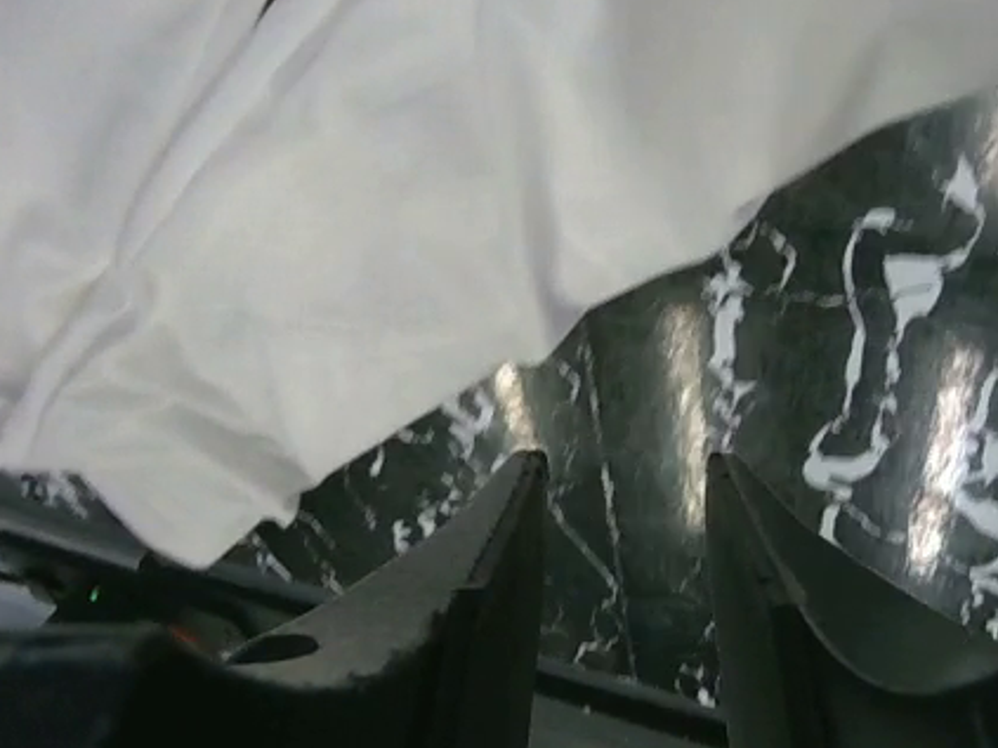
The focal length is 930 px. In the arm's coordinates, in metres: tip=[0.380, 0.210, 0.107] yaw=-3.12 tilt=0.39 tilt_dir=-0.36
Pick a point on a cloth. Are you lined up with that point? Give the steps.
Cloth: at (197, 246)
Spot straight below the gripper: (739, 240)
Gap right in the image ≈ -0.176 m
Gap up in the image ≈ -0.053 m
Image right, in the arm's axes = (cos(yaw), sin(yaw)) = (cos(-3.12), sin(-3.12)) = (-1.000, -0.022)
Image up, in the arm's axes = (-sin(yaw), cos(yaw)) = (0.022, -1.000)
Move = gap right × image right + gap up × image up = -0.176 × (-1.000, -0.022) + (-0.053) × (0.022, -1.000) = (0.175, 0.057) m
New position = tip + move = (0.380, 0.210) + (0.175, 0.057) = (0.555, 0.267) m
Distance to move = √(0.175² + 0.057²) = 0.184 m
Lined up (within 0.02 m)? 0.184 ≥ 0.02, so no
